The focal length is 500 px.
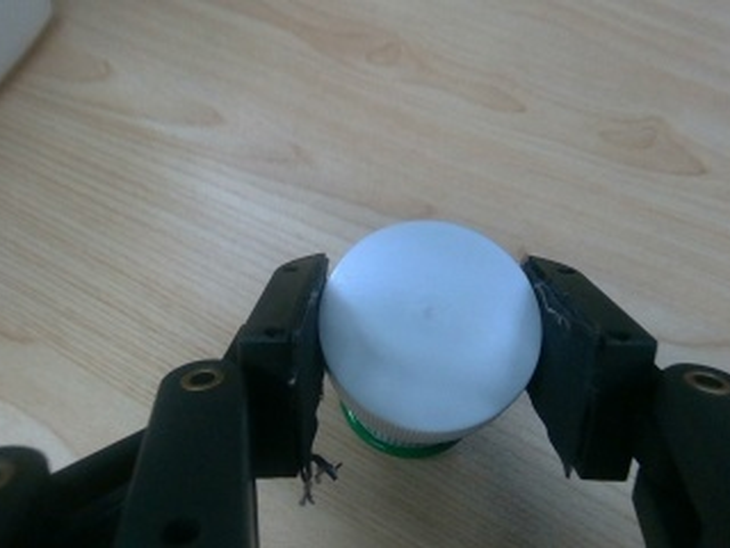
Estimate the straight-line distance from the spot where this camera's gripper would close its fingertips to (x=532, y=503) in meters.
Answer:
0.065

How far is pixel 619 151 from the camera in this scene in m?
0.177

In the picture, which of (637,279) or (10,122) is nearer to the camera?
(637,279)

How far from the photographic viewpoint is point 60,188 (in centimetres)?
16.6

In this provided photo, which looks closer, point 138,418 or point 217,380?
point 217,380

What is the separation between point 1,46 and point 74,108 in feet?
0.101

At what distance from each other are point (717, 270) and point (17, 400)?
0.214 m

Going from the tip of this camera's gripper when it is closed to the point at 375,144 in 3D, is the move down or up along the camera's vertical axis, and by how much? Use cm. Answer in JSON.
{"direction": "up", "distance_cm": 5.2}

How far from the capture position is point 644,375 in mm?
69

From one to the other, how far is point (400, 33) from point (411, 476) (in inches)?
6.53

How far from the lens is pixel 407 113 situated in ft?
0.599

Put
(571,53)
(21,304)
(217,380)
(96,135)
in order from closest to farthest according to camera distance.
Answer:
(217,380) < (21,304) < (96,135) < (571,53)

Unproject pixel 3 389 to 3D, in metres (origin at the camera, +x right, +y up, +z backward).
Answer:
(-0.101, -0.032, -0.139)

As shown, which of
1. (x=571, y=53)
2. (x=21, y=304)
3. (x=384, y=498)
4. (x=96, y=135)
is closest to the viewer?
(x=384, y=498)

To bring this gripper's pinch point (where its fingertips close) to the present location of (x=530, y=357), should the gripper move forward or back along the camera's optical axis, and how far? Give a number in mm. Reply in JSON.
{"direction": "back", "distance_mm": 30}

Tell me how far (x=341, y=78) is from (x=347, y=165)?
0.133ft

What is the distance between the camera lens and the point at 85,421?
13.6 centimetres

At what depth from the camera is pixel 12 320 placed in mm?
147

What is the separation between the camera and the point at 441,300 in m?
0.083

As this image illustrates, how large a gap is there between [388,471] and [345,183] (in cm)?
9.2

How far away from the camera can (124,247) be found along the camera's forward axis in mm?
158

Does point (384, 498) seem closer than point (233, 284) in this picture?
Yes

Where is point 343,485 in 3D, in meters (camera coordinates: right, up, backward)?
(-0.006, -0.055, -0.130)

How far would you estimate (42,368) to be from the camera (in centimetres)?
14.1

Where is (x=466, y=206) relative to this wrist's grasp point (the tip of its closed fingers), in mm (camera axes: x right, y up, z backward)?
(23, 29, -54)

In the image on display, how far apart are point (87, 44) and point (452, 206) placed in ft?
0.511

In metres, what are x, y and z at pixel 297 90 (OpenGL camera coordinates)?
(-0.025, 0.069, -0.186)
